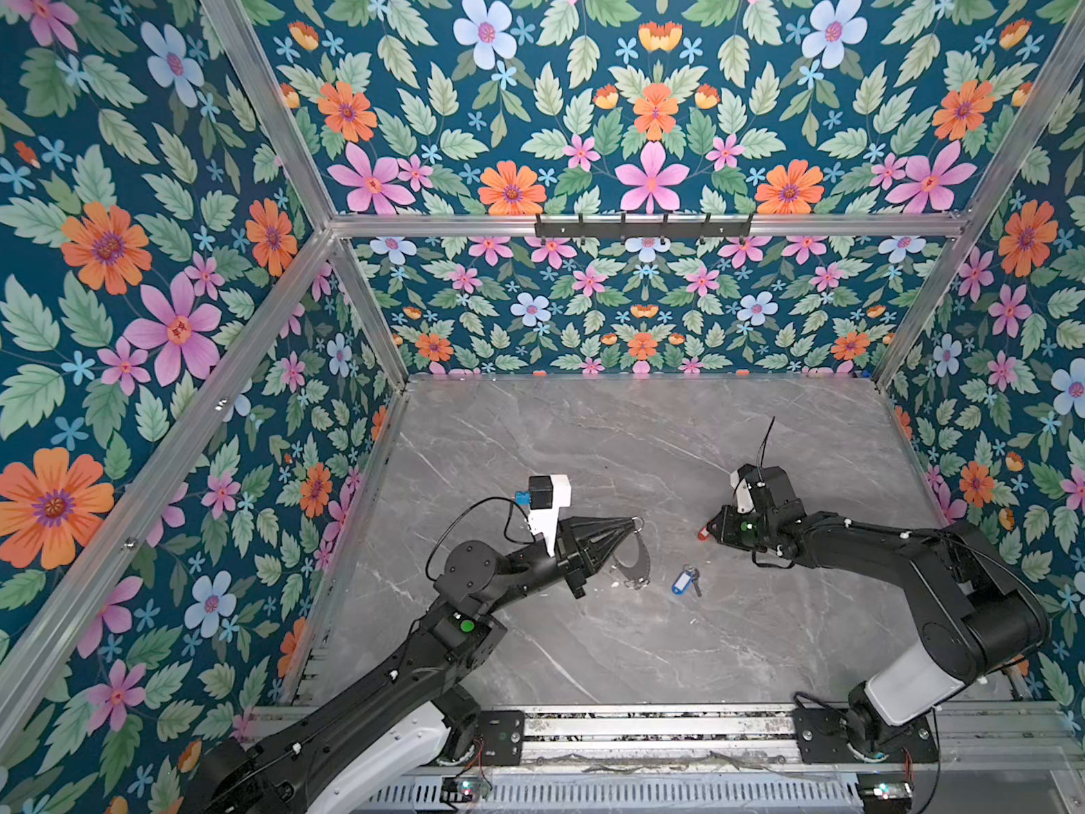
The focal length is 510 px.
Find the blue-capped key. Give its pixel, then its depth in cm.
(683, 578), 91.5 cm
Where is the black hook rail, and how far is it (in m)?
(583, 230), 0.935 m
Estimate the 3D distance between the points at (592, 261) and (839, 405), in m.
0.65
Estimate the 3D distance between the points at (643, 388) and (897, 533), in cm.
73.0
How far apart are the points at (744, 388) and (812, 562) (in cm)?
60.2
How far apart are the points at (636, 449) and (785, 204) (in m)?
0.56
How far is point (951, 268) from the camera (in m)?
1.00
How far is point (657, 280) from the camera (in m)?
1.07
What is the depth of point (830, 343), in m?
1.21
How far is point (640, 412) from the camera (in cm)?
116.7
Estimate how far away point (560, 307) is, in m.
1.12
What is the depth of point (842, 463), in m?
1.08
